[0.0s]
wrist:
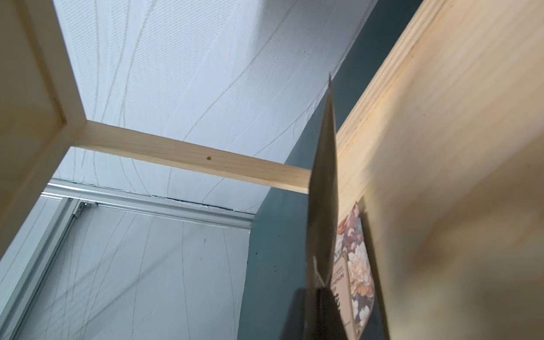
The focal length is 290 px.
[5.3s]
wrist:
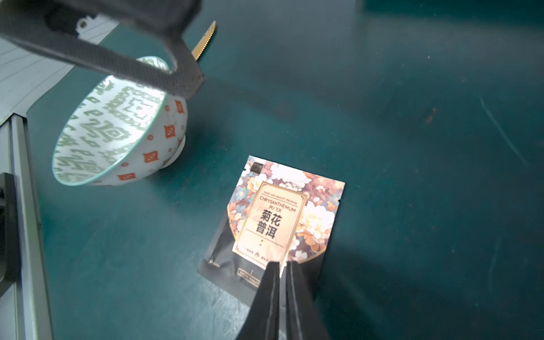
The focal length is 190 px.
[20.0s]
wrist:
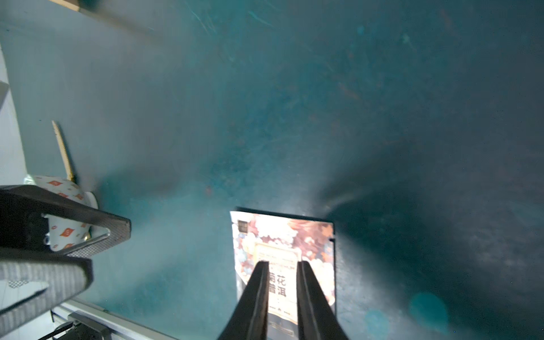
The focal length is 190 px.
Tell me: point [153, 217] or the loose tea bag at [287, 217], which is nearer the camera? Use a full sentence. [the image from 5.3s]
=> Measured from the camera, the closer of point [153, 217] and the loose tea bag at [287, 217] is the loose tea bag at [287, 217].
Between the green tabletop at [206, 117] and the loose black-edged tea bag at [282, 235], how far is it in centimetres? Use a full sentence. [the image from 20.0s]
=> Taking depth into account, the loose black-edged tea bag at [282, 235] and the green tabletop at [206, 117] are 10.6 cm apart.
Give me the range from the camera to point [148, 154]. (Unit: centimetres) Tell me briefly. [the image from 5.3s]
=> The camera sees point [148, 154] at a depth of 14.2 cm.
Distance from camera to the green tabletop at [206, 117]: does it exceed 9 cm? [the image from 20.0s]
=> Yes
